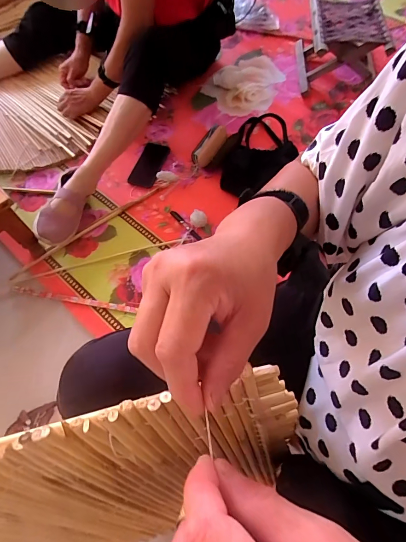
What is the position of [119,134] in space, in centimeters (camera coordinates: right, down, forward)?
(-21.9, -35.7, 86.2)

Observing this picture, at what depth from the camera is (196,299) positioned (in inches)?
6.77

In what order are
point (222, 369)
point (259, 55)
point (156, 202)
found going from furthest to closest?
point (259, 55), point (156, 202), point (222, 369)

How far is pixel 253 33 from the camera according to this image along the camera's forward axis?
4.014 feet

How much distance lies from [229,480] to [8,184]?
1.037 m

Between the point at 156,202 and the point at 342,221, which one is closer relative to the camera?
the point at 342,221

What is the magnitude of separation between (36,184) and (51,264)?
276 millimetres

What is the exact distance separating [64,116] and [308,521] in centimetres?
113.2

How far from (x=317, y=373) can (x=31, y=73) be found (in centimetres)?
129.0

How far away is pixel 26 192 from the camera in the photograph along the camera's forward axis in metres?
0.942

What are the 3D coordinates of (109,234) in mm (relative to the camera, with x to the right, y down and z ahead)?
(-251, -98, 894)

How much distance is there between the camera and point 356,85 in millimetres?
1137

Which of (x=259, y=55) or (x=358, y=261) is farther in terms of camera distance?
(x=259, y=55)

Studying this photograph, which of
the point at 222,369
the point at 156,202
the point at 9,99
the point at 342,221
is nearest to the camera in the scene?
the point at 222,369

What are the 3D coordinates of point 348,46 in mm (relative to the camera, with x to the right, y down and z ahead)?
(448, -692, 1019)

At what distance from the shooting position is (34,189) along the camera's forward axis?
946 mm

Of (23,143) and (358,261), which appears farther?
(23,143)

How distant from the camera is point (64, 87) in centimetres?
103.3

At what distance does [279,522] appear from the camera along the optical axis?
152 mm

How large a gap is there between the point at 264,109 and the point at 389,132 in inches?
36.94

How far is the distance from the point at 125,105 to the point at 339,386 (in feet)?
2.478

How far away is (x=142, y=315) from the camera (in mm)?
183

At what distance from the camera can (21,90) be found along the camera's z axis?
3.567ft
